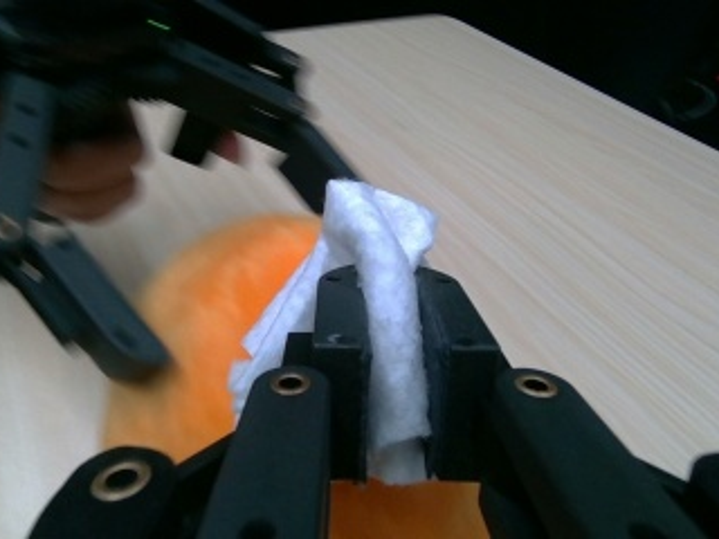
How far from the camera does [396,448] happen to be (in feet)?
0.26

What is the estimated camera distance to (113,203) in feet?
0.61

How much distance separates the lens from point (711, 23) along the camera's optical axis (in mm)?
1378

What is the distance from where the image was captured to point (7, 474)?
17.9cm

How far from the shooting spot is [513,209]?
0.35 m

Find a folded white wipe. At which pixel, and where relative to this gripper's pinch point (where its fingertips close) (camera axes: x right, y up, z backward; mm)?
(380, 279), offset (1, 5, 21)

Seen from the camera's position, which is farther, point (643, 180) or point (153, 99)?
point (643, 180)

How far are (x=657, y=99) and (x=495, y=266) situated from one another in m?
1.46

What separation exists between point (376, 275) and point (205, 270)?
0.06m

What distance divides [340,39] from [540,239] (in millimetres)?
359

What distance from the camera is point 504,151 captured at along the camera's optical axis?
411 millimetres

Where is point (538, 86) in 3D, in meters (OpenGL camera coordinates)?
(0.188, 0.193, -0.523)

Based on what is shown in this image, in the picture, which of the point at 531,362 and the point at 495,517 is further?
the point at 531,362

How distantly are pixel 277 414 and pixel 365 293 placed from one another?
0.116ft

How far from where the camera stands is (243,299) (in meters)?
0.11

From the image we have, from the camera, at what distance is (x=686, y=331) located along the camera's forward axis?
286 millimetres

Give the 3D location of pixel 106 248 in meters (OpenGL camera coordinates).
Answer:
(-0.144, 0.012, -0.271)

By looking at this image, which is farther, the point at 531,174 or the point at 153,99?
the point at 531,174
